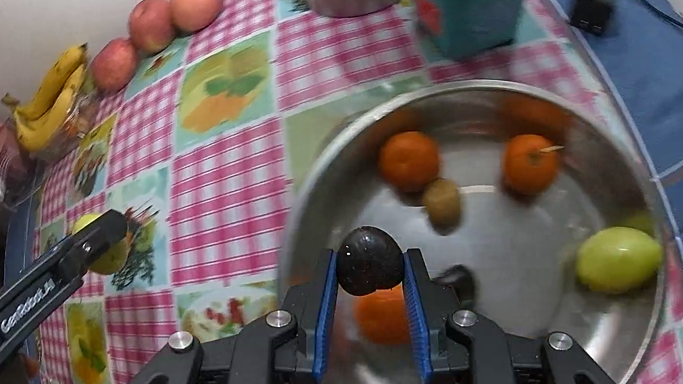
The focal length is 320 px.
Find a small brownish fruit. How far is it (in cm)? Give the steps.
Location: (442, 202)
Opposite edges: (427, 214), (462, 196)
Apparent size = sqrt((462 - 427)^2 + (214 - 196)^2) = 39 px
Real size ≈ 2.3 cm
Distance = focal length * real size / apparent size = 320 * 2.3 / 39 = 18.9 cm
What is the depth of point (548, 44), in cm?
22.5
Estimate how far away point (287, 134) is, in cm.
24.7
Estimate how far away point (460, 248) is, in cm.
18.9
